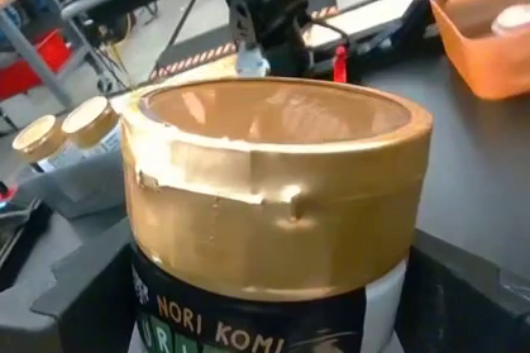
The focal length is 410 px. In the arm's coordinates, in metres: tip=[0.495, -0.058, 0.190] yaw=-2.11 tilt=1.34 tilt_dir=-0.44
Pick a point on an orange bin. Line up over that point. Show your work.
Orange bin: at (514, 63)
Spot straight below the gripper: (261, 233)
Gap right in the picture: about 0.193 m
Gap up in the picture: about 0.245 m
Picture right, in the arm's axes = (cos(yaw), sin(yaw)) = (cos(-2.11), sin(-2.11)) = (-0.513, -0.858)
Picture up, in the arm's axes = (-sin(yaw), cos(yaw)) = (0.858, -0.513)
Move = gap right * picture right + gap up * picture up = 0.193 * (-0.513, -0.858) + 0.245 * (0.858, -0.513) = (0.111, -0.291) m
Goal = tip + move = (0.495, -0.058) + (0.111, -0.291) = (0.606, -0.349) m
Length of the move = sqrt(0.111^2 + (-0.291)^2) = 0.311 m
Lined up before moving (within 0.02 m)? 0.311 >= 0.02, so no
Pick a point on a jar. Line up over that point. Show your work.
Jar: at (41, 144)
Spot straight below the gripper: (261, 233)
Gap right in the picture: about -0.268 m
Gap up in the picture: about 0.314 m
Picture right, in the arm's axes = (cos(yaw), sin(yaw)) = (cos(-2.11), sin(-2.11)) = (-0.513, -0.858)
Picture up, in the arm's axes = (-sin(yaw), cos(yaw)) = (0.858, -0.513)
Move = gap right * picture right + gap up * picture up = -0.268 * (-0.513, -0.858) + 0.314 * (0.858, -0.513) = (0.407, 0.069) m
Goal = tip + move = (0.495, -0.058) + (0.407, 0.069) = (0.902, 0.011) m
Length of the move = sqrt(0.407^2 + 0.069^2) = 0.413 m
Lined up before moving (within 0.02 m)? 0.413 >= 0.02, so no
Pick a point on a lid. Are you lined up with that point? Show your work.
Lid: at (91, 119)
Spot straight below the gripper: (261, 233)
Gap right in the picture: about -0.189 m
Gap up in the picture: about 0.300 m
Picture right, in the arm's axes = (cos(yaw), sin(yaw)) = (cos(-2.11), sin(-2.11)) = (-0.513, -0.858)
Picture up, in the arm's axes = (-sin(yaw), cos(yaw)) = (0.858, -0.513)
Move = gap right * picture right + gap up * picture up = -0.189 * (-0.513, -0.858) + 0.300 * (0.858, -0.513) = (0.354, 0.008) m
Goal = tip + move = (0.495, -0.058) + (0.354, 0.008) = (0.849, -0.050) m
Length of the move = sqrt(0.354^2 + 0.008^2) = 0.354 m
Lined up (within 0.02 m)? 0.354 >= 0.02, so no
